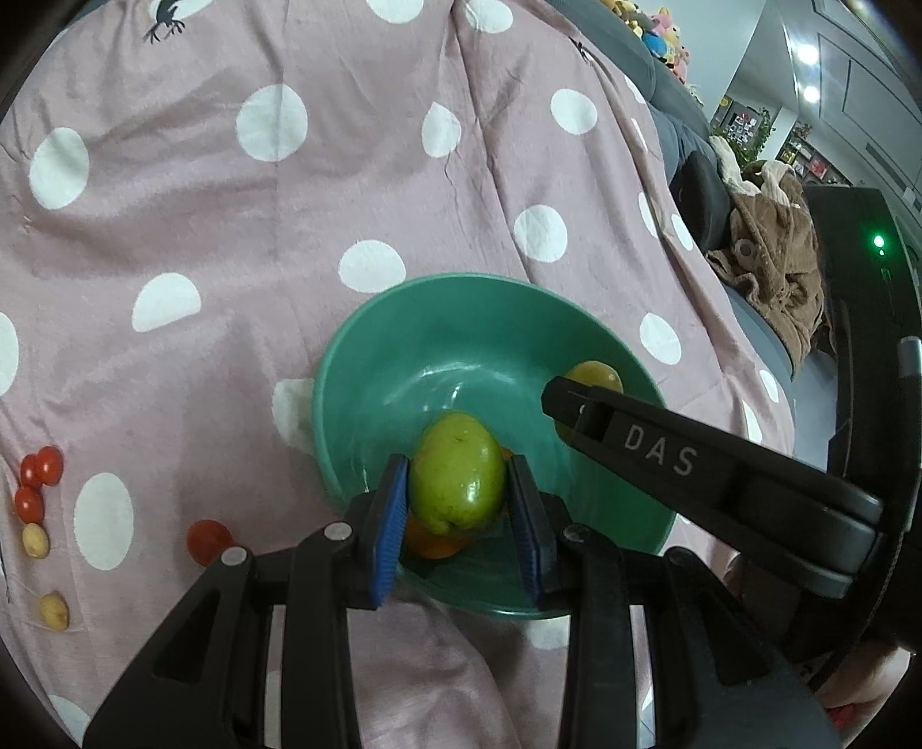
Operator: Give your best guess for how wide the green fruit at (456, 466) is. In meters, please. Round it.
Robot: About 0.03m.
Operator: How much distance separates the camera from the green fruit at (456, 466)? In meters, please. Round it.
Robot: Somewhere near 0.10m.
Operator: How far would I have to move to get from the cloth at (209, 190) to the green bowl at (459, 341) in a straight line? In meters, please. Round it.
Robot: 0.24m
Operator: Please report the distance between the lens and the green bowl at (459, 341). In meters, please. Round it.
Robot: Maybe 0.25m.
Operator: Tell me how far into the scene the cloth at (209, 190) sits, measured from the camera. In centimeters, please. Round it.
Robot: 20cm, roughly.
